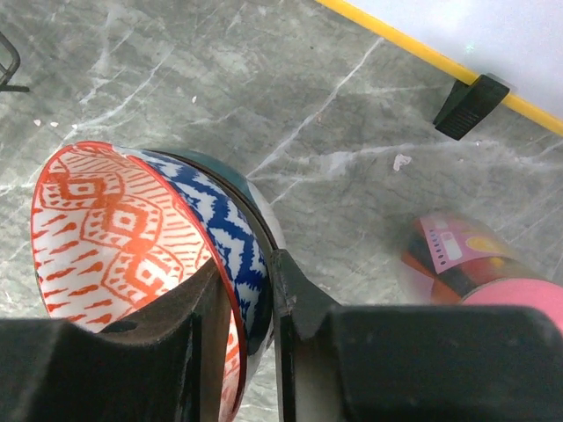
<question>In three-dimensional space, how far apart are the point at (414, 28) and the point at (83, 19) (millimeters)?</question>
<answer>around 172 mm</answer>
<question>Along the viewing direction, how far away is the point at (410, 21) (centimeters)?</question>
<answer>around 15.8 cm</answer>
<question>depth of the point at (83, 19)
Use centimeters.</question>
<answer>around 20.3 cm</answer>
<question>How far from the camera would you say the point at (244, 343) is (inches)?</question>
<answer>around 4.5 in</answer>
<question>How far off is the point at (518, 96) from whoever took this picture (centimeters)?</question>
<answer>around 16.4 cm</answer>
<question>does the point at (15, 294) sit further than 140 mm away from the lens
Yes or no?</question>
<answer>yes</answer>
